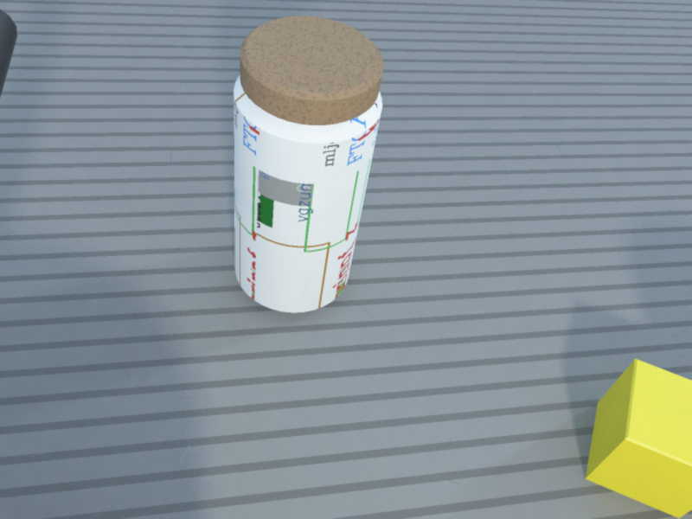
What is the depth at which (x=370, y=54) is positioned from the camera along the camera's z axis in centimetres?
26.1

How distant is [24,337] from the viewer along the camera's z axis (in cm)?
31.6

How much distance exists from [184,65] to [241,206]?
0.216 meters

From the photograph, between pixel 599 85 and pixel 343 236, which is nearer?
pixel 343 236

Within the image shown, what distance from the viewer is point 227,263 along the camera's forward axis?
36.0 centimetres

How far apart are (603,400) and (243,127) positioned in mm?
213

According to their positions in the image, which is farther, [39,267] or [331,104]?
[39,267]

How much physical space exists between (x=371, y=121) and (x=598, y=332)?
0.604ft

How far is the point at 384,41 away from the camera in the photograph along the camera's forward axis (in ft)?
1.713

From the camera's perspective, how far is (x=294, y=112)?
0.246 metres

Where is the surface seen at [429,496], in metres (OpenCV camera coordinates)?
(0.036, 0.103, 0.290)

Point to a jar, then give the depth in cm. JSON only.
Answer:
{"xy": [302, 157], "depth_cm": 25.9}

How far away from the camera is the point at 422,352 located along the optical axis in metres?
0.338

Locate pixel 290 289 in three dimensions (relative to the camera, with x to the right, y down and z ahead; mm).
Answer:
(-27, 14, 322)

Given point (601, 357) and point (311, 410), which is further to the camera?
point (601, 357)

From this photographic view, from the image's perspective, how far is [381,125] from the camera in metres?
0.453

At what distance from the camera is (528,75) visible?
51.5 cm

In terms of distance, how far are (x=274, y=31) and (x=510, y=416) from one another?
20.5 cm
